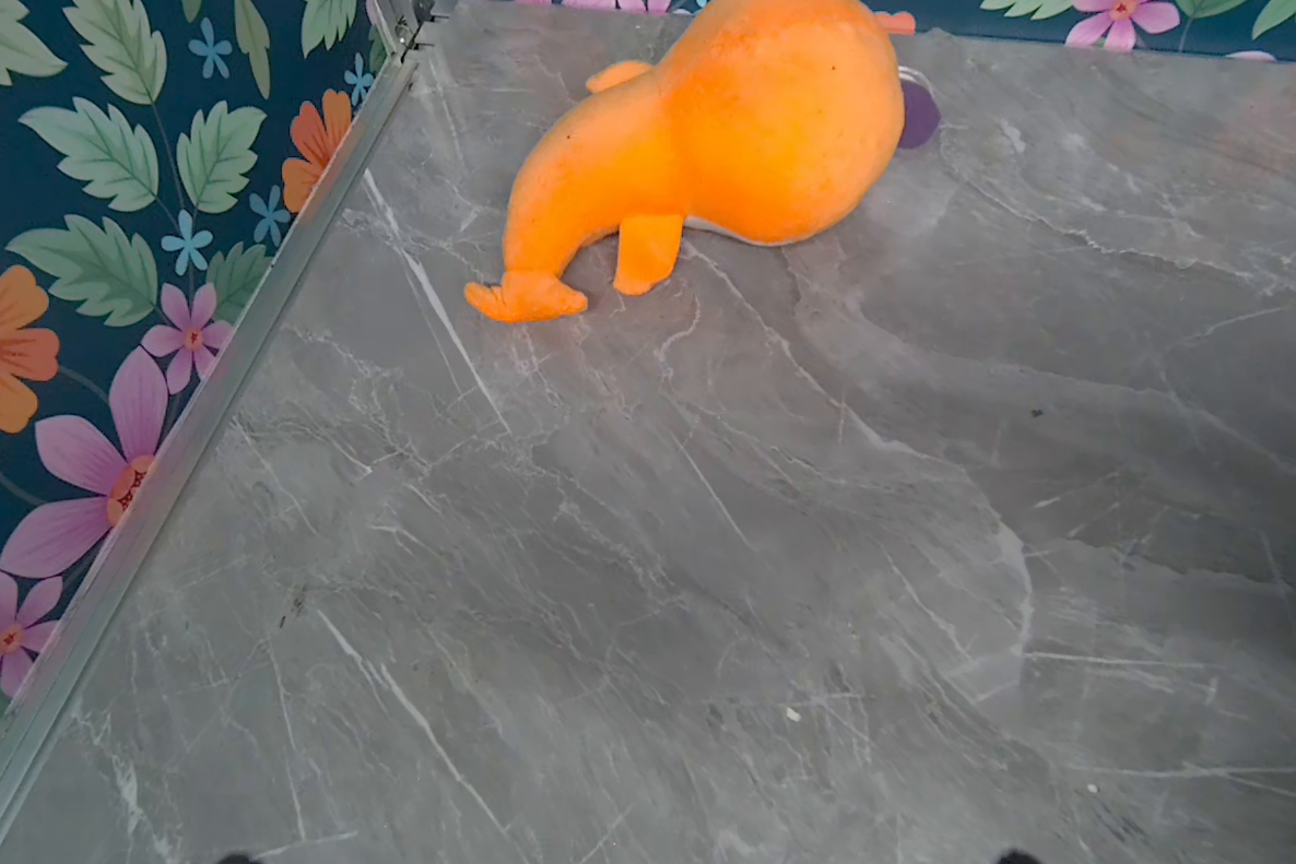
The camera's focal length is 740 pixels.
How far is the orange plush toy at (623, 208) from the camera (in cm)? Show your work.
Actual size ≈ 22.5 cm
Edge pixels: (475, 306), (887, 37)
Size in pixels = √((887 − 475)² + (306 − 37)²) = 492 px
Distance = focal length × actual size ÷ size in pixels = 740 × 22.5 ÷ 492 = 33.8 cm
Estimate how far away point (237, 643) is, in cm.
32.1
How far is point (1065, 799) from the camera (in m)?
0.265
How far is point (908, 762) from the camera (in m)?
0.275
